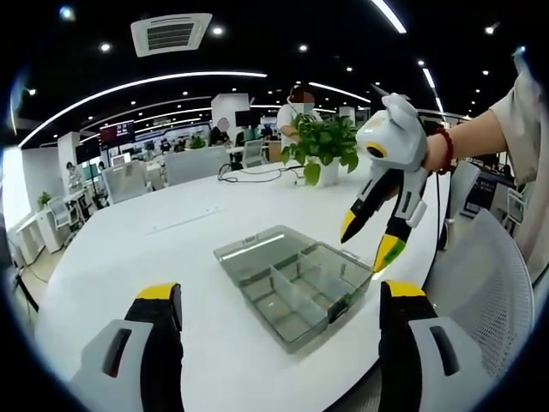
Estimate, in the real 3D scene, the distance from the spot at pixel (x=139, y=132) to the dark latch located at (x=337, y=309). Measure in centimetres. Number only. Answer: 698.5
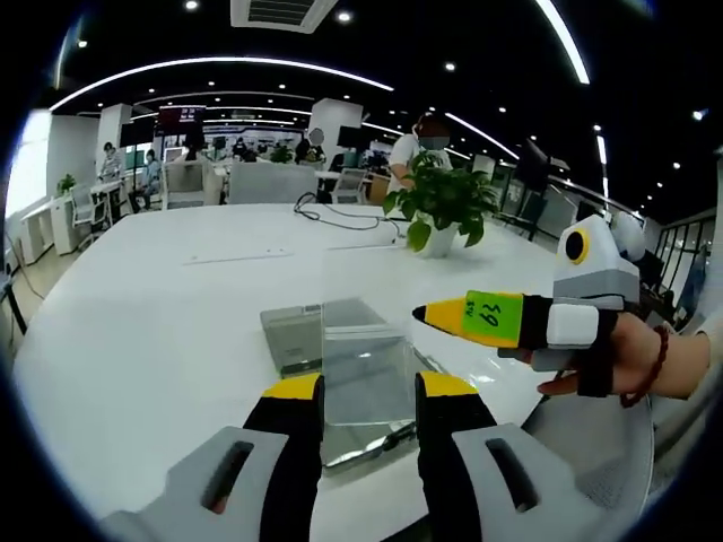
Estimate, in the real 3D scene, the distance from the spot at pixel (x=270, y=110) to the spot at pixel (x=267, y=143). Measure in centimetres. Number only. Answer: 96.0
